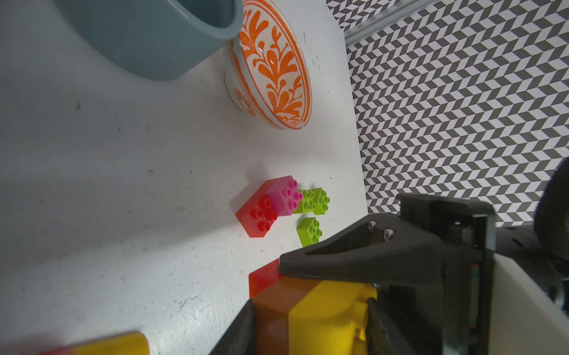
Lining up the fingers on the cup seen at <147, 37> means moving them 3.4 inches left and 4.3 inches up.
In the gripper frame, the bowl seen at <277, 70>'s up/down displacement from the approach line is 4.0 inches up.
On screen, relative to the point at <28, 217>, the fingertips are lower.
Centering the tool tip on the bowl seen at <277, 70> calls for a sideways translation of 1.2 inches left.
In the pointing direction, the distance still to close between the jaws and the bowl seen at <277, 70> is 8.8 inches.
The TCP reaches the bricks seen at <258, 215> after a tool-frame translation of 1.8 inches left, 1.0 inches down and 4.3 inches forward.
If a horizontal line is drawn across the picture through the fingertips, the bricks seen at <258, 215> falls above it.
